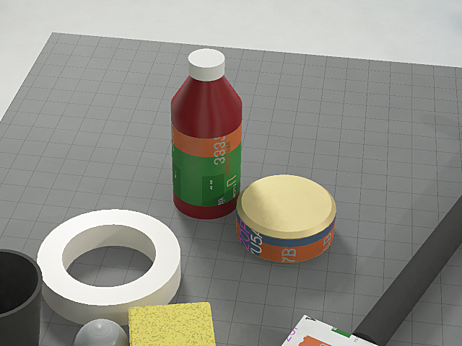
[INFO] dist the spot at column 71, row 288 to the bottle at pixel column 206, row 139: 17 cm.
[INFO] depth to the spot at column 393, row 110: 102 cm.
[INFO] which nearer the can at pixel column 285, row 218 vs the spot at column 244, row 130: The can at pixel column 285, row 218.
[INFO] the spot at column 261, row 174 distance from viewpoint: 93 cm.
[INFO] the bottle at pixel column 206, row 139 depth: 82 cm.
